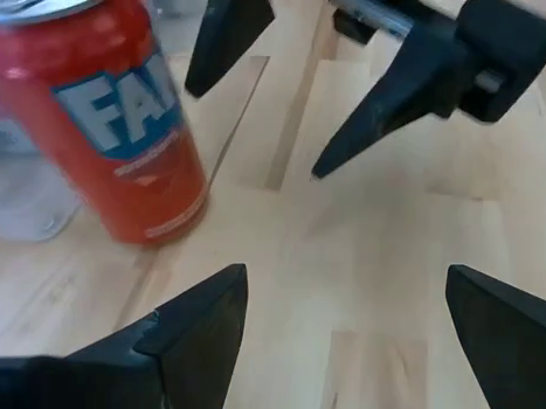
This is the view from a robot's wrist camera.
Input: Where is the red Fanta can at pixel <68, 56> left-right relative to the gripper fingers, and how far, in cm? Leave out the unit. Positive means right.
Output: -10
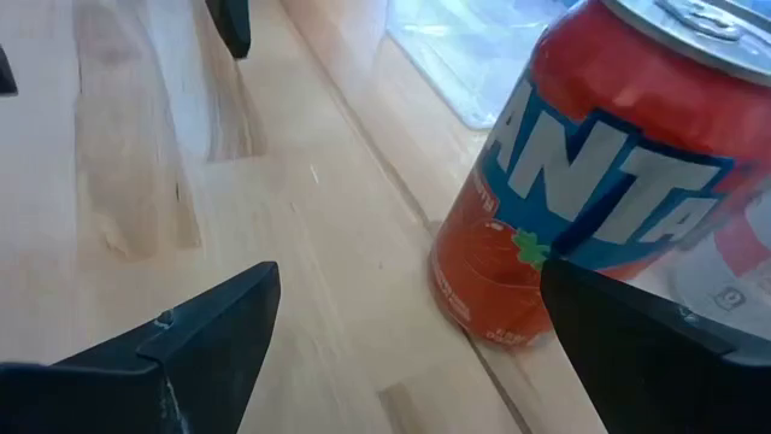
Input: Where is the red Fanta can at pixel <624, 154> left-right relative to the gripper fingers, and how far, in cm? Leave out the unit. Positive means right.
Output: 5
